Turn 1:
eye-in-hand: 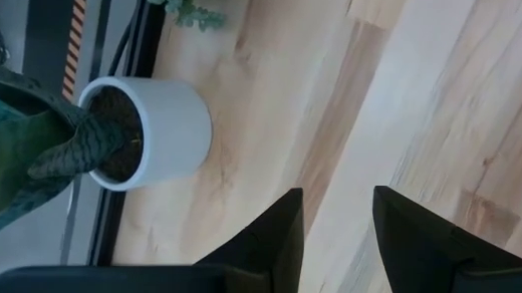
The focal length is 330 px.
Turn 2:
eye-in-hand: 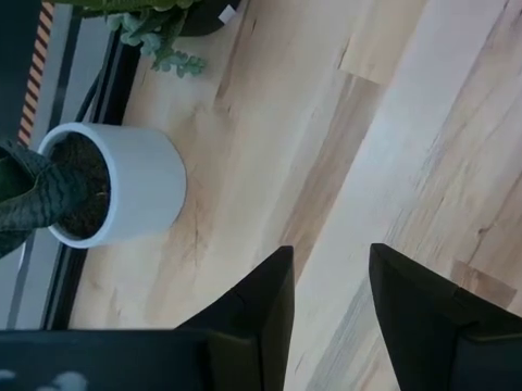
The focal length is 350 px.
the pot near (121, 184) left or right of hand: left
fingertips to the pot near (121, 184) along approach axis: 147 millimetres
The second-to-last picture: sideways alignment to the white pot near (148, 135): left by 137 millimetres
